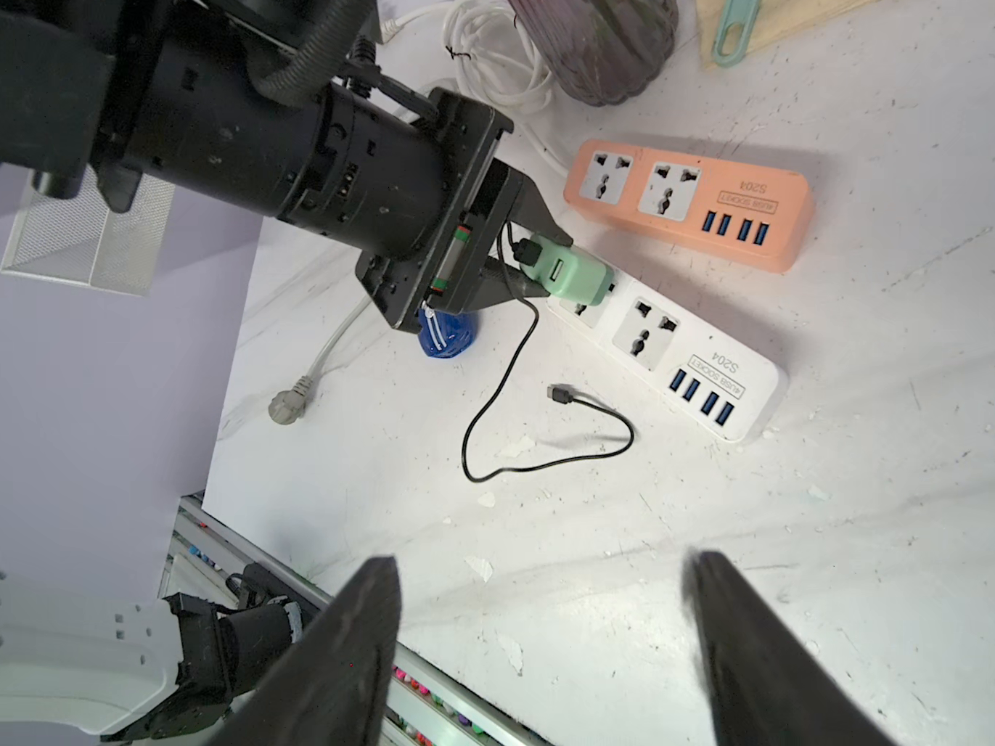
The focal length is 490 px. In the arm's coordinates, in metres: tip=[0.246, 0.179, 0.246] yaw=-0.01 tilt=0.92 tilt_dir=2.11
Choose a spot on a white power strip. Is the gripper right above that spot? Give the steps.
White power strip: pixel (718, 383)
Going straight down, the gripper lands at: (771, 500)
Error right in the picture ≈ -0.017 m
Error up in the picture ≈ 0.061 m
Picture right, in the arm's axes = (cos(yaw), sin(yaw)) = (cos(-0.01), sin(-0.01)) = (1.000, -0.010)
Picture up, in the arm's axes = (-sin(yaw), cos(yaw)) = (0.010, 1.000)
Move = error right × picture right + error up × picture up = -0.017 × (1.000, -0.010) + 0.061 × (0.010, 1.000) = (-0.016, 0.061) m
New position = tip + move = (0.246, 0.179) + (-0.016, 0.061) = (0.230, 0.240) m
Distance to move = √((-0.016)² + 0.061²) = 0.063 m
Lined up (within 0.02 m)? 0.063 ≥ 0.02, so no
